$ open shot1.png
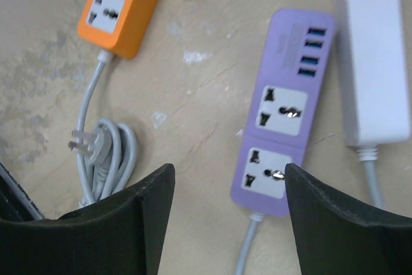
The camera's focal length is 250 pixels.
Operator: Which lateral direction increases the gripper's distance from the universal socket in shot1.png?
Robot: left
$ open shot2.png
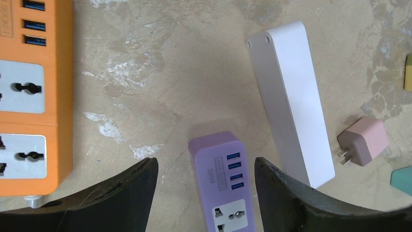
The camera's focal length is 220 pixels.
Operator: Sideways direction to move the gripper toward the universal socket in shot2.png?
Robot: left
